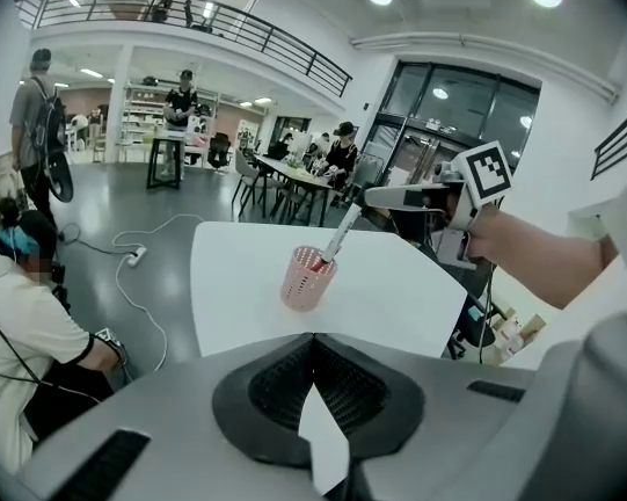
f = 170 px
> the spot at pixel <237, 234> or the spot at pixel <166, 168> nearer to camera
spot at pixel <237, 234>
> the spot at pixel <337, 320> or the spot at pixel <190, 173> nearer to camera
spot at pixel <337, 320>
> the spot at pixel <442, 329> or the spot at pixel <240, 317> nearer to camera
spot at pixel <240, 317>
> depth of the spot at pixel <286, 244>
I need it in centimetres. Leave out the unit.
53.1
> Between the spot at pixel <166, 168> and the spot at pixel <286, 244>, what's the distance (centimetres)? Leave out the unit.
315.7
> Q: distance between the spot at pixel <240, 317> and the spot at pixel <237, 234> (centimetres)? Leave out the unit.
27.2
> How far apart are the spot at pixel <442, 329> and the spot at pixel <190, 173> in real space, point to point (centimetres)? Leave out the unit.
420.6
